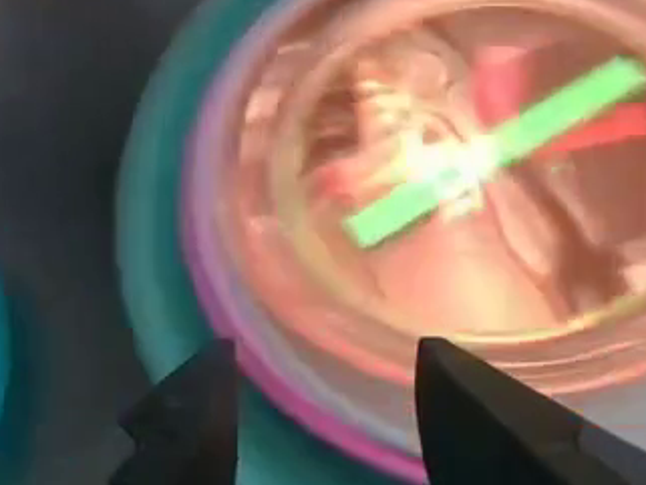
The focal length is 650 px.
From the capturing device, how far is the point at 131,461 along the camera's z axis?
63 mm

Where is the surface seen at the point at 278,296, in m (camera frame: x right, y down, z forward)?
(-0.013, 0.015, 0.181)

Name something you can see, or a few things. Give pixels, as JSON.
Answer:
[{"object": "green bar", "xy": [483, 141]}]

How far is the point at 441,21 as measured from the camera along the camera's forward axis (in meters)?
0.228

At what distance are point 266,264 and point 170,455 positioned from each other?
123mm

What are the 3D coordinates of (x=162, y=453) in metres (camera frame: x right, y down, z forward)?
(-0.017, 0.022, 0.065)

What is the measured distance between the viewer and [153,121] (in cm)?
21.7

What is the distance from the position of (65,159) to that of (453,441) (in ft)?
0.745

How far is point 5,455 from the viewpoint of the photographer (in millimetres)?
207

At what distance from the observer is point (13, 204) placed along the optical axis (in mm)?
260

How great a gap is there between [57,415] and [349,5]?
17.1 centimetres

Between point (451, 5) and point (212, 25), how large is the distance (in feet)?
0.270

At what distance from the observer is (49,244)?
0.812 ft

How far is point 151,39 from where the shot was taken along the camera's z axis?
0.293 metres

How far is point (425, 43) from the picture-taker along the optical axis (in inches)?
8.89

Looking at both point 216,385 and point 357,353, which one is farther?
point 357,353

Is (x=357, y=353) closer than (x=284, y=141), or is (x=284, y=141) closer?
(x=357, y=353)

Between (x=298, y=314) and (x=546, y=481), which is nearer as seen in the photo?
(x=546, y=481)
